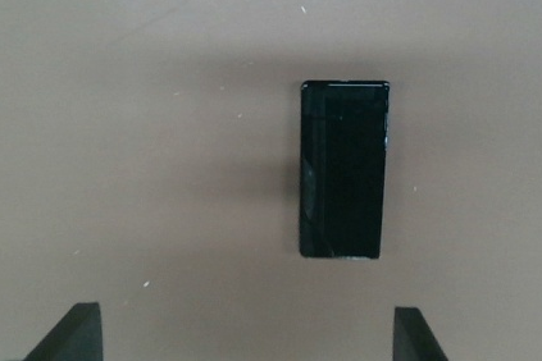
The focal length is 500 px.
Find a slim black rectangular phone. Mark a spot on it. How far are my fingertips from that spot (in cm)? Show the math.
Where the fingertips would meet: pixel (252, 318), depth ≈ 16.4 cm
Slim black rectangular phone: pixel (342, 110), depth ≈ 40.1 cm
Forward = object depth − fingertip depth = 40.1 − 16.4 = 23.7 cm
Right of the fingertips ≈ 5.7 cm
Down from the fingertips ≈ -8.2 cm
Distance = √(forward² + right² + down²) = √(23.7² + 5.7² + (-8.2)²) = 25.7 cm
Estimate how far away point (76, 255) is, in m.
0.451
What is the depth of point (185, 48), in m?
0.400
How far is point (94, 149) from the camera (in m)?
0.423
